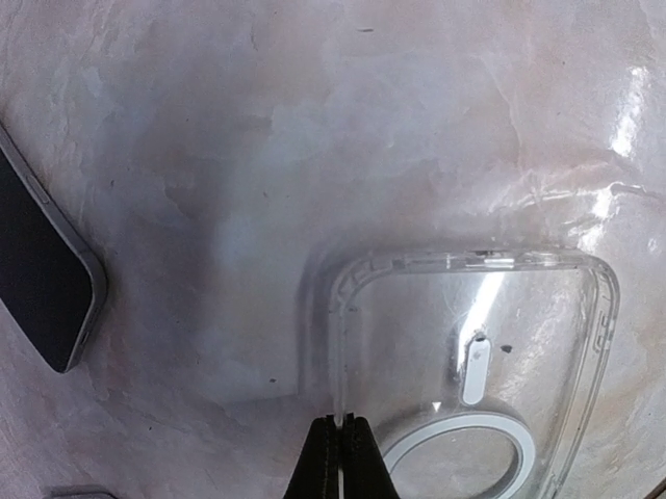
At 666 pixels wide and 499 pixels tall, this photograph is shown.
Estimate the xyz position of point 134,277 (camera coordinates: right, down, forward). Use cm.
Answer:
(-6.9, 0.9, 11.4)

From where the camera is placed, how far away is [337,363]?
0.345 feet

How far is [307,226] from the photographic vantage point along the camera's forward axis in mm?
98

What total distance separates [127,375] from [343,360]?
0.299 feet

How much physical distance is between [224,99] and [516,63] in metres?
0.079

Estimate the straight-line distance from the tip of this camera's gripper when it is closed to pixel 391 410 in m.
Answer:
0.020

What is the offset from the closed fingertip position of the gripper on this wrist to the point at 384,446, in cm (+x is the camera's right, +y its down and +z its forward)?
(1.5, 1.4, 1.4)

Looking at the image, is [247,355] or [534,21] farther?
[247,355]

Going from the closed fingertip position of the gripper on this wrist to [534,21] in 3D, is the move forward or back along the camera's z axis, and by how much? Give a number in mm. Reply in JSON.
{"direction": "back", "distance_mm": 21}

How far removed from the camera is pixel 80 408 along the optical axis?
0.468ft

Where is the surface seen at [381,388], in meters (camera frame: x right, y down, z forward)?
(0.014, 0.041, 0.104)

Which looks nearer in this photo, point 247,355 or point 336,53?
point 336,53

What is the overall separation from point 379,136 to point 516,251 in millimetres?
46

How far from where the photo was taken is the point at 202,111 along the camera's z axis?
0.316 feet

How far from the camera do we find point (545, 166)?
0.082 metres

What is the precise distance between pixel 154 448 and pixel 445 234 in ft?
0.493

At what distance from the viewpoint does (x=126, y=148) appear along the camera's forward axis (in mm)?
104

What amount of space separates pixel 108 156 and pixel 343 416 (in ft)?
0.381

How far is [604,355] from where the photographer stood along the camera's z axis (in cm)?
8.8

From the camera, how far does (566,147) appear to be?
0.260ft

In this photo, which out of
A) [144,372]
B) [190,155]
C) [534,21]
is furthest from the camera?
[144,372]

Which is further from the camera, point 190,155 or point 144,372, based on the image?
point 144,372

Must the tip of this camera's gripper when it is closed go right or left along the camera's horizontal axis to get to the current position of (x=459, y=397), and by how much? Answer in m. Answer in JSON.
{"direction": "right", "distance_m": 0.036}

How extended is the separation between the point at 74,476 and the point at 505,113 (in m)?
0.298

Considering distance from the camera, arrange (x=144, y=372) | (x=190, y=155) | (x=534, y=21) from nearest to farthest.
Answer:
1. (x=534, y=21)
2. (x=190, y=155)
3. (x=144, y=372)

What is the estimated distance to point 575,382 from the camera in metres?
0.092

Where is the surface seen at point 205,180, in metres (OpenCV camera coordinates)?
(-0.037, -0.020, 0.101)
